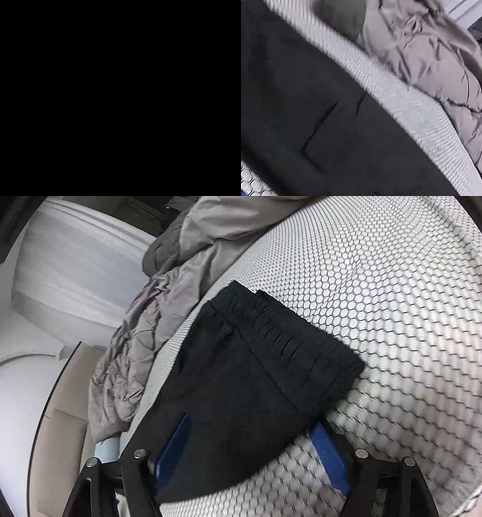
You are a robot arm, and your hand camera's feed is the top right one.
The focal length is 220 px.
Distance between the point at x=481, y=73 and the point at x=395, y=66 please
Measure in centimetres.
approx. 45.2 centimetres
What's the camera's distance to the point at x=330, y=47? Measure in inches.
approx. 17.7 inches
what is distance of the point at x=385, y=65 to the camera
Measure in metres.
approx. 0.580 metres
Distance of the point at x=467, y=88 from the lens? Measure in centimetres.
approx. 77.5 centimetres
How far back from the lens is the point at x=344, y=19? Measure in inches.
approx. 19.4 inches
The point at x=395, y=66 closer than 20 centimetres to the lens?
no
